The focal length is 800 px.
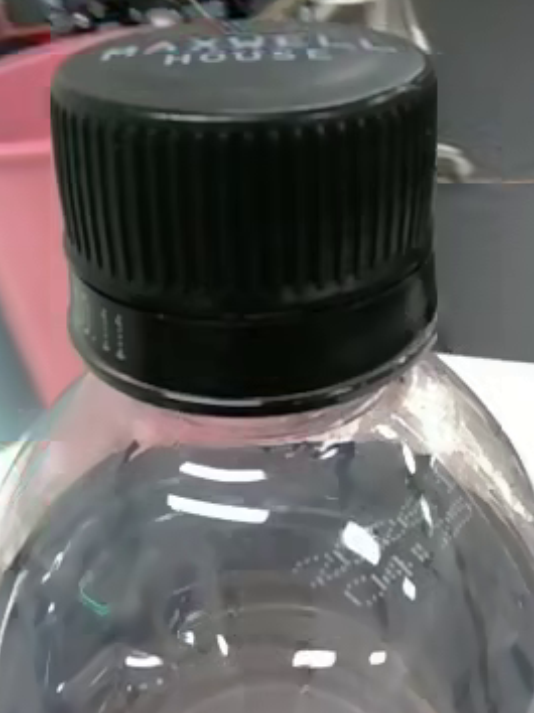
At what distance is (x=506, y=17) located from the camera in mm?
3810

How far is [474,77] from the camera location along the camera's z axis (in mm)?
3218

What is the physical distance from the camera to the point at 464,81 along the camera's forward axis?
3.195m

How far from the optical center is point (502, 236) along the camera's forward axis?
7.212 feet

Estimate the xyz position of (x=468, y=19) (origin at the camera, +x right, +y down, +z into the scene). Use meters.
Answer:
(1.012, -1.698, 3.875)

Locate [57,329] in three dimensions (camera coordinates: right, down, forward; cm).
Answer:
(-10.0, -1.3, 38.0)

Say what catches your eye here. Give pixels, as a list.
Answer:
- bottle (264, 552)

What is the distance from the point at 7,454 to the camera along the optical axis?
0.507 metres

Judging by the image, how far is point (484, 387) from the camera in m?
0.490

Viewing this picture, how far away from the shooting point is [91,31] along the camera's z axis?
36.04 inches

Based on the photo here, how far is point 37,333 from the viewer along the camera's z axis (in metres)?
0.391
